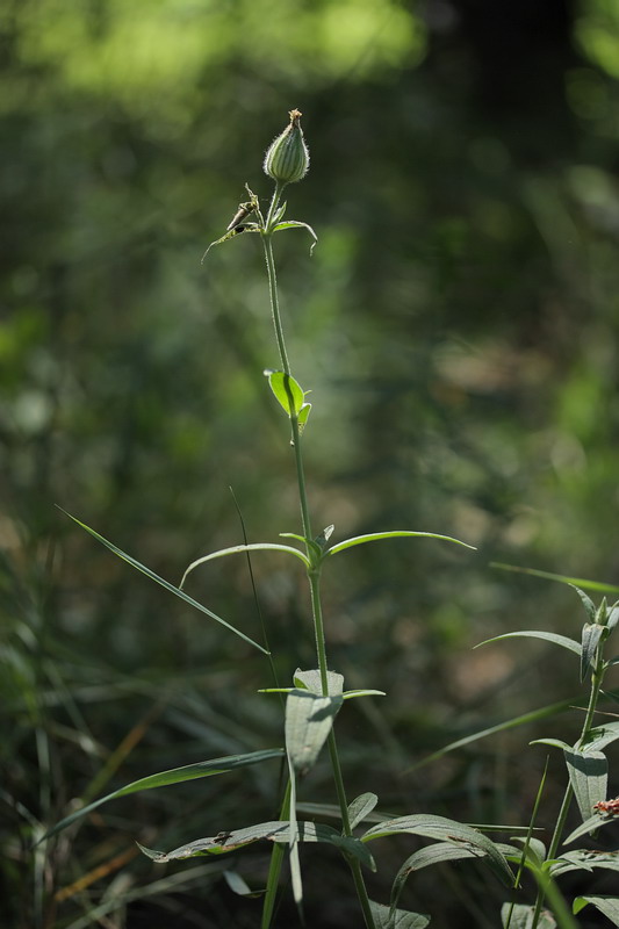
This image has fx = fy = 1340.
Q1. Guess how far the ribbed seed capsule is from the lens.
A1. 40.2 cm.

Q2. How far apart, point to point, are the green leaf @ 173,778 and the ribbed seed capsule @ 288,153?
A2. 18.9 cm.

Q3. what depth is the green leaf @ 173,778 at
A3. 39.8 cm.

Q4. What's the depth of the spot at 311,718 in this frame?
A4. 36.1 cm.

